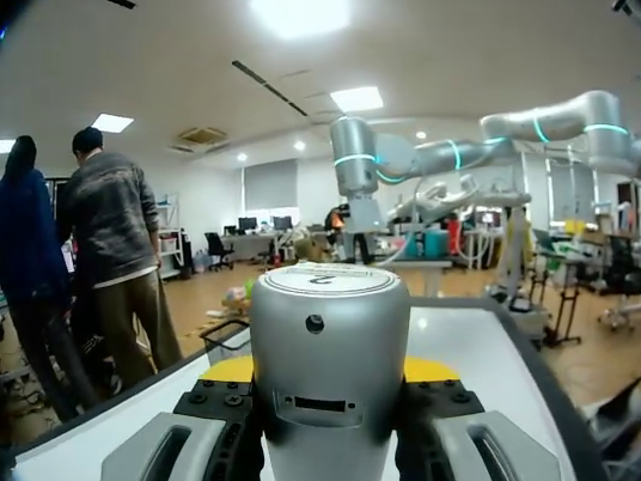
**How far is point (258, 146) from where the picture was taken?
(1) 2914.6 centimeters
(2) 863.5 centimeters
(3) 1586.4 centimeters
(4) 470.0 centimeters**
(4) 470.0 centimeters

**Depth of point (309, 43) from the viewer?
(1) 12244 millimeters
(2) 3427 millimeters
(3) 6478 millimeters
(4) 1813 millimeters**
(4) 1813 millimeters

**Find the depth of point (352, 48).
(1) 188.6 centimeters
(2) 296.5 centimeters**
(1) 188.6 centimeters

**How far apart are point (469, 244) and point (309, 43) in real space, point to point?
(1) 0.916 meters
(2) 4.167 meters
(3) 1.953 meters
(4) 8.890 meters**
(2) 4.167 meters

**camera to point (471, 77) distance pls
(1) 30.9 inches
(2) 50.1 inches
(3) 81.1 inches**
(3) 81.1 inches

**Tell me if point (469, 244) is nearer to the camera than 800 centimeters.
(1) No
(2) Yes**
(2) Yes

